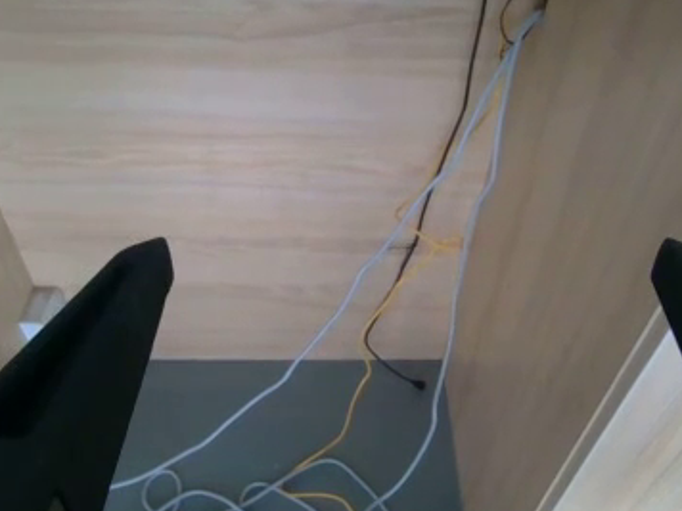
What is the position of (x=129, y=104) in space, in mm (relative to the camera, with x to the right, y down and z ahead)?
(-273, -195, 881)

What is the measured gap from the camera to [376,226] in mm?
1016

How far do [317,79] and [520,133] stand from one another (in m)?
0.265

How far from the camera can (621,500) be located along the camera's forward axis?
63.4cm

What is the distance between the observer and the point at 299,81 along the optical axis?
0.854m

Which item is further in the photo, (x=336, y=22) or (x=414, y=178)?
(x=414, y=178)

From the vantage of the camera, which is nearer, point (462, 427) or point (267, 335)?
point (462, 427)

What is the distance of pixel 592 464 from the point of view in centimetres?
58.5

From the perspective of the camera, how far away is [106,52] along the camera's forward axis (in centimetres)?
83.5

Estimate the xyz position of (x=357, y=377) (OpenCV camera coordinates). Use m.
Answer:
(0.033, 0.228, 1.196)

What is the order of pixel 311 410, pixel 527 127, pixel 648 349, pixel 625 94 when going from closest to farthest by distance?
pixel 648 349
pixel 625 94
pixel 527 127
pixel 311 410

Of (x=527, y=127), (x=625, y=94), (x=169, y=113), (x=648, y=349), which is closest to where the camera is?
(x=648, y=349)

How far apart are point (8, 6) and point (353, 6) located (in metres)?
0.401

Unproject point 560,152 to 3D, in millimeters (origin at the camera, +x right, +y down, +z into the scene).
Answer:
(228, -105, 674)

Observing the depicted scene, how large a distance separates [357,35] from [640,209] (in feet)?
1.447

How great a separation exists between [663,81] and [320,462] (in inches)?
32.42

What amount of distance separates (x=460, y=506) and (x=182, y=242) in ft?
2.028

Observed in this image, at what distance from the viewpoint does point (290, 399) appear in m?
1.170

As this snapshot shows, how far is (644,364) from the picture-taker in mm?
483

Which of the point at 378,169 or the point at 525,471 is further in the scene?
the point at 378,169

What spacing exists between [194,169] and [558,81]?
1.684 ft

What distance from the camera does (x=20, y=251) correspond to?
3.446 feet

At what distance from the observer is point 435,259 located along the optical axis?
41.47 inches
